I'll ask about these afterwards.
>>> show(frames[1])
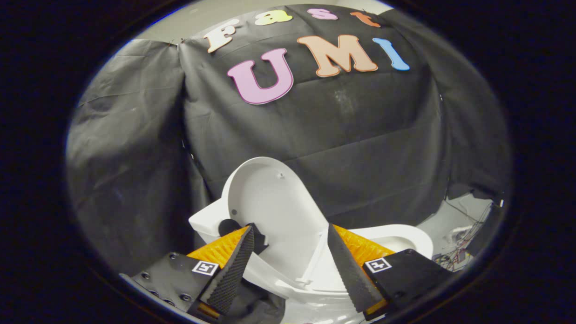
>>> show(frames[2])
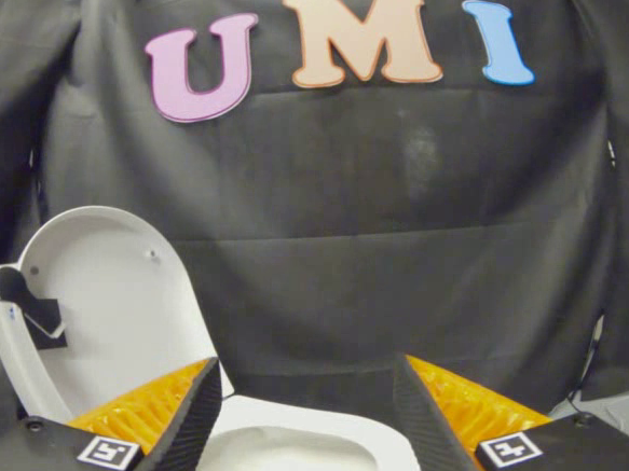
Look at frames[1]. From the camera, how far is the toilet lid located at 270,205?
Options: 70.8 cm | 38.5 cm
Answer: 38.5 cm
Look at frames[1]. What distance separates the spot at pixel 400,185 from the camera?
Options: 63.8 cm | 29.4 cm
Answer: 63.8 cm
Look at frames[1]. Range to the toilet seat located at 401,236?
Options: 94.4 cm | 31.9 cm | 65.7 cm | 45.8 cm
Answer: 31.9 cm
